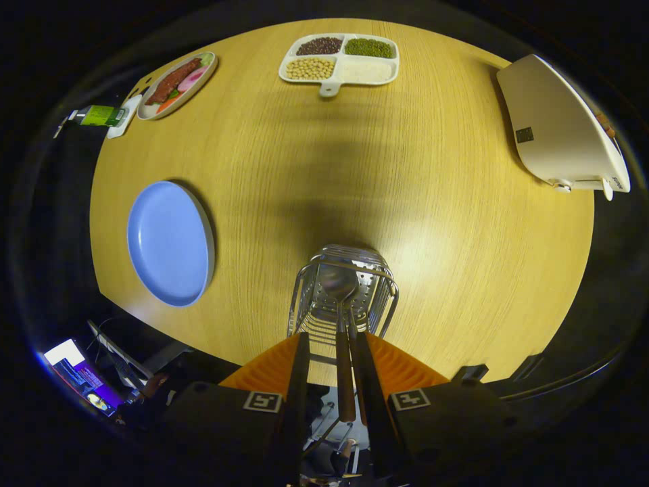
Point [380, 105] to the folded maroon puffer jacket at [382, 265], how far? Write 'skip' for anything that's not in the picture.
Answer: skip
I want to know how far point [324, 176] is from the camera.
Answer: Approx. 0.226 m
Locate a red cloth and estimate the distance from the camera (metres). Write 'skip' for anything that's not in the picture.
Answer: skip
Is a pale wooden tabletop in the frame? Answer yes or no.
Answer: Yes
